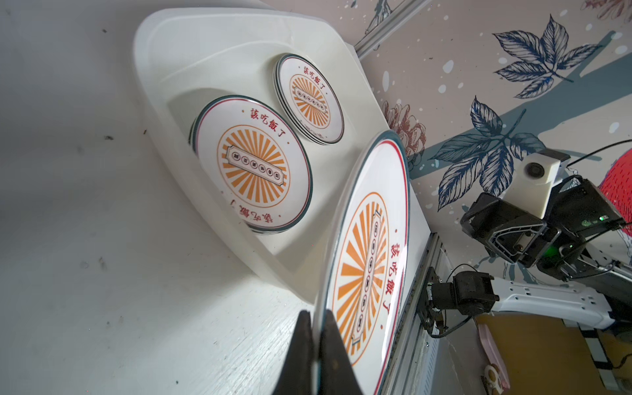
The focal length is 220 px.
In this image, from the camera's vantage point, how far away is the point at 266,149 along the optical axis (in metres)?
0.323

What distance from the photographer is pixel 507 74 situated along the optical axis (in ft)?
2.078

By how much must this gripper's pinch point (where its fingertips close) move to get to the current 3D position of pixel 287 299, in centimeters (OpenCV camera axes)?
(-3.5, 8.3, 20.7)

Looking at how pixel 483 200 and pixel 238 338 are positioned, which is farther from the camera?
pixel 483 200

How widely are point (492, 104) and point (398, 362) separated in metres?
0.711

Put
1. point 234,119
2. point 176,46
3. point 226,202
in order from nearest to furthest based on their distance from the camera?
point 226,202
point 176,46
point 234,119

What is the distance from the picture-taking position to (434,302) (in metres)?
0.594

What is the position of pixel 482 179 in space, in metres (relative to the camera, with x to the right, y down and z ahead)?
(0.558, -0.040, 0.740)

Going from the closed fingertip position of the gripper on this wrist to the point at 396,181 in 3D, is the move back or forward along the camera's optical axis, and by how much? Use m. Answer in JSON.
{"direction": "forward", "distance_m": 0.100}

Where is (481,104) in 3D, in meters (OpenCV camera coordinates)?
(0.515, -0.254, 0.686)

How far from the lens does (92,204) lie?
0.620 feet

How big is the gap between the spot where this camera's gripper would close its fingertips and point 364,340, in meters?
0.090

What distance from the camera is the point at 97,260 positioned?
0.182m

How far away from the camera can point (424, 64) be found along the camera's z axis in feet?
2.462

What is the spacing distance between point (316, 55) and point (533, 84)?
1.994 feet

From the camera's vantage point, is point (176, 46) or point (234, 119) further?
point (234, 119)

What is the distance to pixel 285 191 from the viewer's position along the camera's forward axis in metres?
0.326

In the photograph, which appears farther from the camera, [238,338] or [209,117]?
[209,117]

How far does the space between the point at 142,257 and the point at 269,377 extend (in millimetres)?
183

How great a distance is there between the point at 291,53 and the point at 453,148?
0.625m

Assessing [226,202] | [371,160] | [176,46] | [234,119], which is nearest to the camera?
[371,160]

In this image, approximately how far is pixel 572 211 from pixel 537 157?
0.112 m

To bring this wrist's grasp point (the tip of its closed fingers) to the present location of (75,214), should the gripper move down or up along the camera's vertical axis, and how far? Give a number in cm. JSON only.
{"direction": "up", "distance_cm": 3.4}

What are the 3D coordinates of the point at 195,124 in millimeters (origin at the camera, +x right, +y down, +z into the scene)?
(-129, -69, 240)

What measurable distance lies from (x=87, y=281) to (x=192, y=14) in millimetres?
235

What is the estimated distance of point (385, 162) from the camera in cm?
16.4

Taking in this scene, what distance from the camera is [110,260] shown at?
0.615 ft
